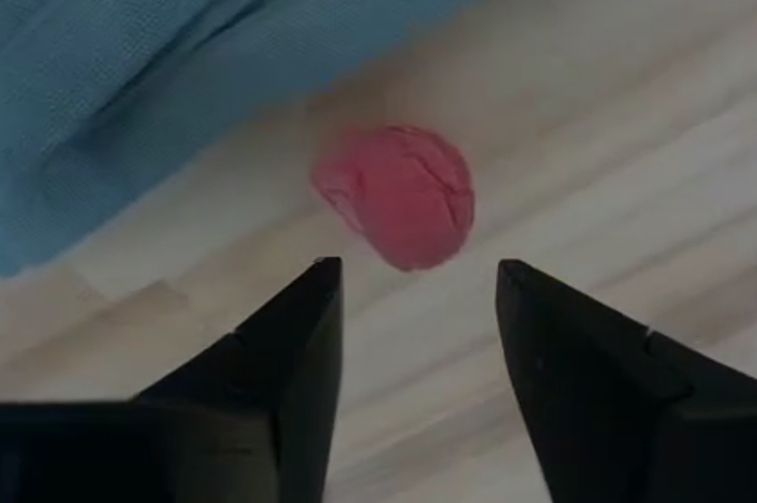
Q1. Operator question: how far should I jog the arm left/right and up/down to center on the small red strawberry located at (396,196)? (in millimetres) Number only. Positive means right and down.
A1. -5, -21

